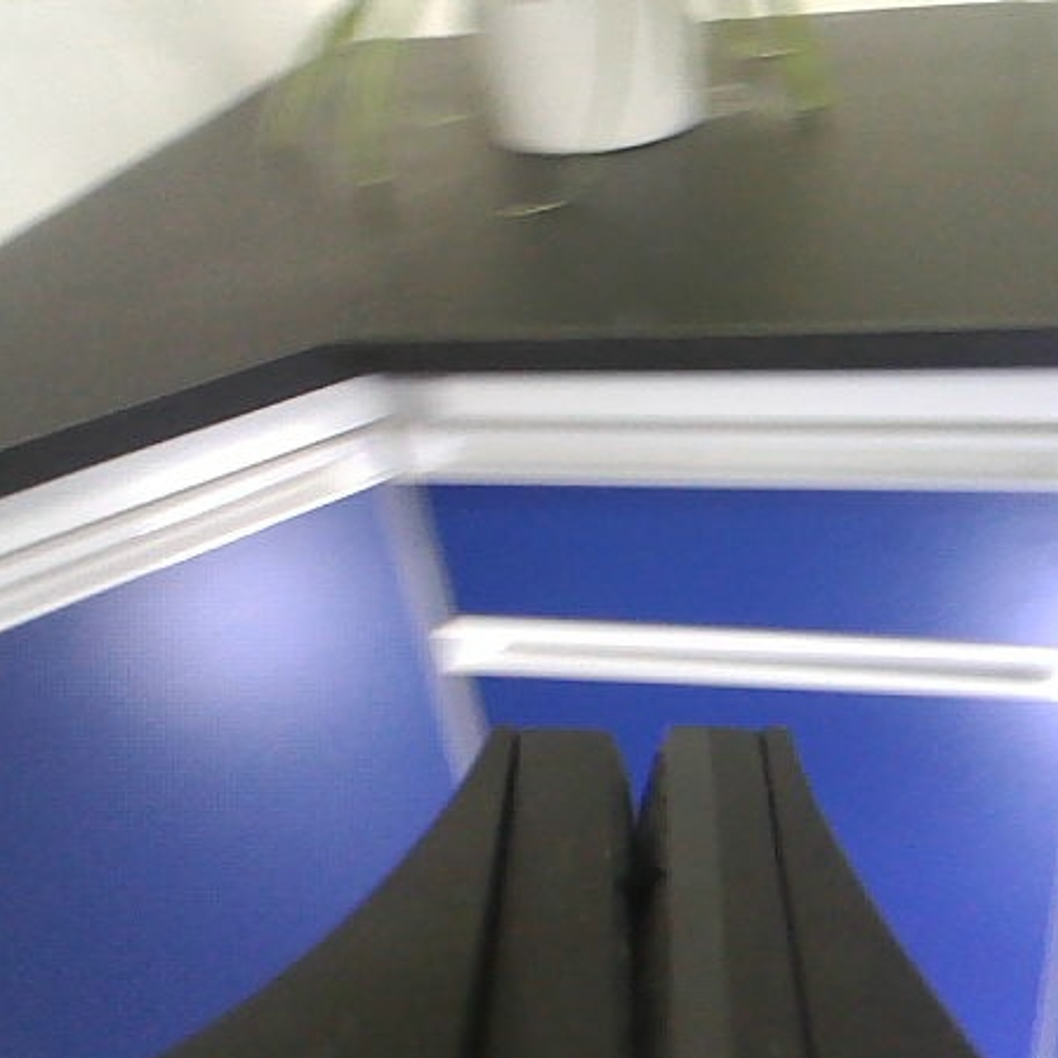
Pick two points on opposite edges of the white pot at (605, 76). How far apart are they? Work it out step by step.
Physical size ≈ 14.7 cm
Edges: (484, 76), (703, 76)
Apparent size = 703 − 484 = 219 px
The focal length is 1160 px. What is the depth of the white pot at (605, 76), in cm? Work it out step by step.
Depth = focal length × physical size / apparent size = 1160 × 14.7 / 219 = 77.9 cm
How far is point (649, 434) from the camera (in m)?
0.596
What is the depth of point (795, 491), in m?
0.609
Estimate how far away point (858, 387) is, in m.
0.549
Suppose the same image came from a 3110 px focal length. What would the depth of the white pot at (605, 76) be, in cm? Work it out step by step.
Depth = focal length × physical size / apparent size = 3110 × 14.7 / 219 = 208.8 cm
